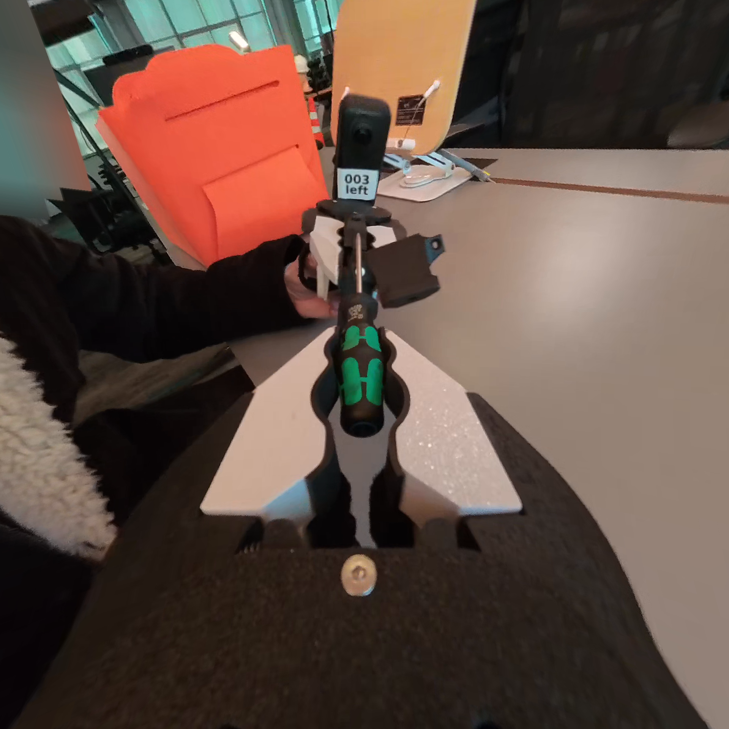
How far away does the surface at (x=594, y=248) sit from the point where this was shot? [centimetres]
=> Looks like 38.3 cm.
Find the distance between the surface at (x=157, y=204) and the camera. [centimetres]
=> Close to 59.9 cm.
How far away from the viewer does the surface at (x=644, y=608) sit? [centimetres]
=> Depth: 16.3 cm.
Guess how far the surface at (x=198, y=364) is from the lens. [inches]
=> Its depth is about 62.3 in.
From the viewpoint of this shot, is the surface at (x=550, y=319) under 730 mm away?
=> Yes.
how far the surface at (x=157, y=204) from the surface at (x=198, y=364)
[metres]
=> Just about 1.127 m.
